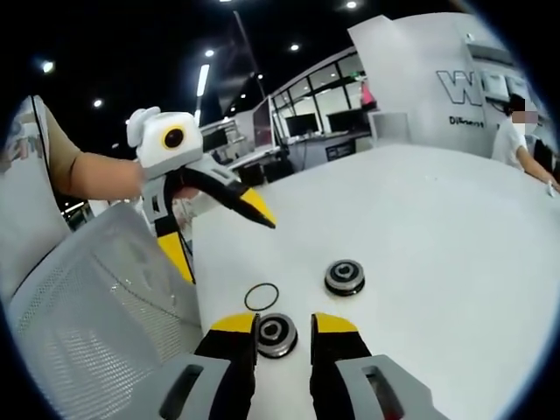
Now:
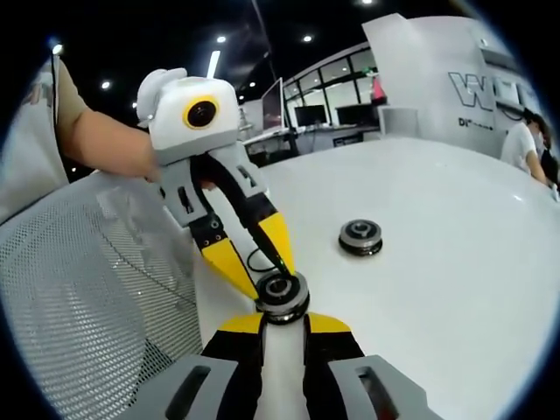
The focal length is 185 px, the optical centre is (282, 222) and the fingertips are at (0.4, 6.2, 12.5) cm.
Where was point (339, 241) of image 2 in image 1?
[325, 283]
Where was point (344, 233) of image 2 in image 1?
[329, 275]
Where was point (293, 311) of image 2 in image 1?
[284, 348]
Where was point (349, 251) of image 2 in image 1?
[334, 293]
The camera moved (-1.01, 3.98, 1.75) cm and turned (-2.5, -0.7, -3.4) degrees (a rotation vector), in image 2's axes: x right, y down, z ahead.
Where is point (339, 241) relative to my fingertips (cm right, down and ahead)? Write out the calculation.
In image 1: (325, 283)
Lens distortion: small
With the camera's turn undone = (325, 283) rotated by (2.5, 0.7, 3.4) degrees = (323, 277)
Disparity in y = 277 − 241 = 36 px
Pixels from centre = 277 − 222 = 55 px
Depth = (focal length × move down − pixels from centre × move ahead) / disparity = (185 × 3.98 − 55 × 1.75) / 36 = (736.3 − 96.25) / 36 = 640.05 / 36 = 17.8 cm
Right of the camera ≈ 5.7 cm
Down from the camera ≈ 2.0 cm
From the fingertips = (right, down, depth) − fingertips = (5.7, 2.0, 17.8) − (0.4, 6.2, 12.5) = (5.3, -4.2, 5.3) cm
Between the fingers? no
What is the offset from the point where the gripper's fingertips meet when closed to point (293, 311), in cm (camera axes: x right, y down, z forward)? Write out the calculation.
In image 1: (284, 348)
Lens distortion: too large to triangulate
Depth by eye ≈ 11.4 cm
Right of the camera ≈ 0.8 cm
Down from the camera ≈ 6.0 cm
From the fingertips = (right, down, depth) − fingertips = (0.8, 6.0, 11.4) − (0.4, 6.2, 12.5) = (0.4, -0.2, -1.1) cm
Between the fingers? yes
